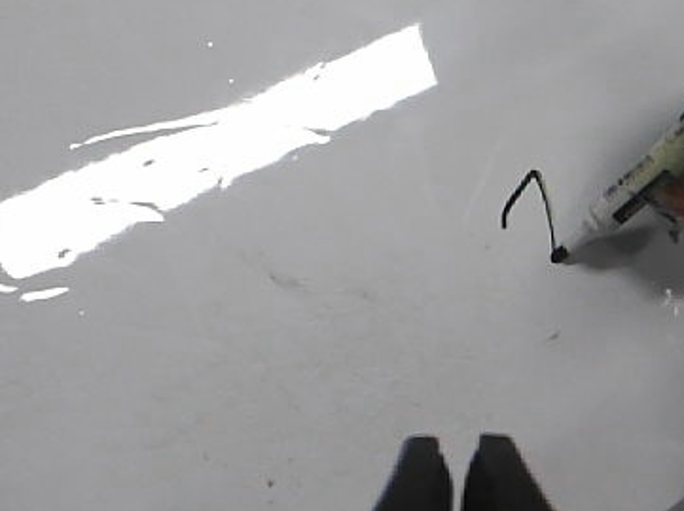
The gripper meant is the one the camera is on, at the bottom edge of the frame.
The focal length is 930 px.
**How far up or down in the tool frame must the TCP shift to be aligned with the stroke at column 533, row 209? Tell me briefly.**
It's 4.8 cm down in the gripper's frame.

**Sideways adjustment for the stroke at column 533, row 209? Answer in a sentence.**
The off-center distance of the stroke at column 533, row 209 from the gripper centerline is 3.5 cm to the right.

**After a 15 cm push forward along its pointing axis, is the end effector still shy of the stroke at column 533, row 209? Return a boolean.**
True

